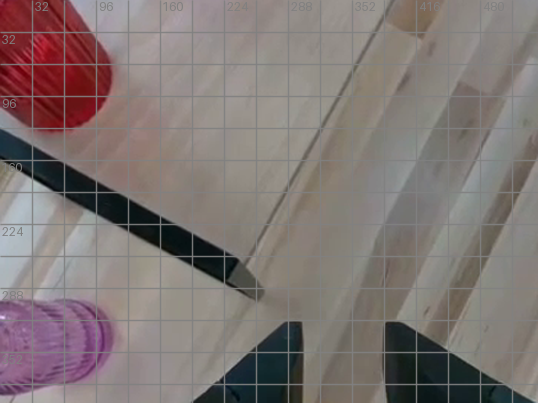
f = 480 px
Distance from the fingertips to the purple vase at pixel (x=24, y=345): 25.4 centimetres.
